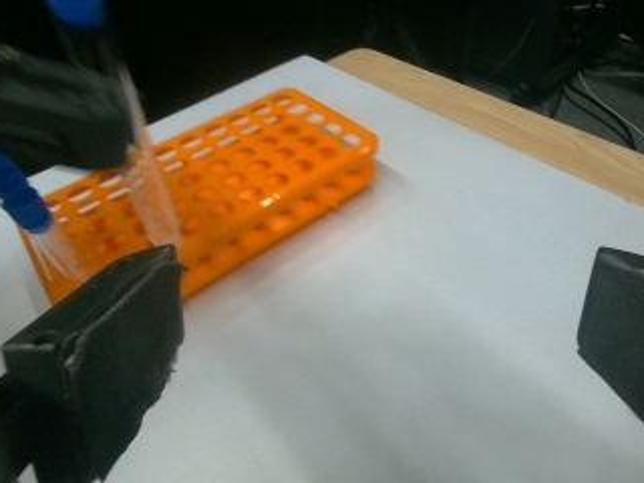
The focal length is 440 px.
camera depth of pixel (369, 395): 0.244 metres
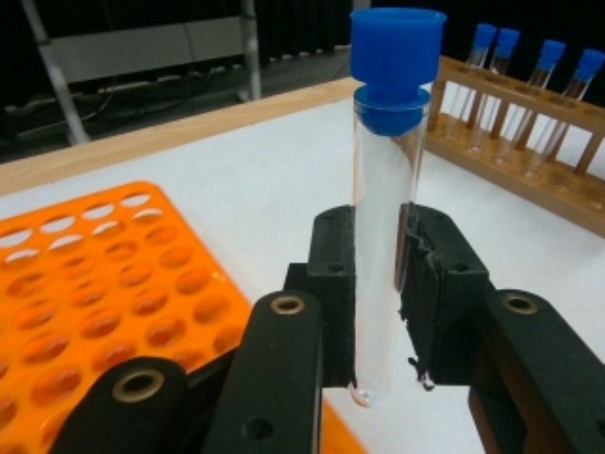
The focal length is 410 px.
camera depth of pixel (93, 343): 0.191 metres
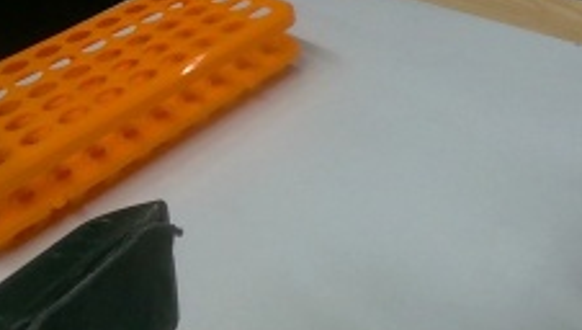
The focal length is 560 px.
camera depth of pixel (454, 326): 0.231 metres
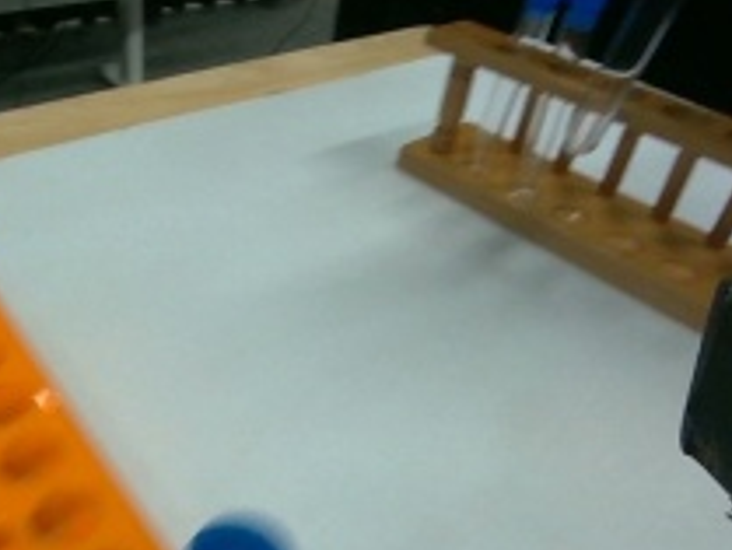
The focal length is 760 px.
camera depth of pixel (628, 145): 0.429 metres
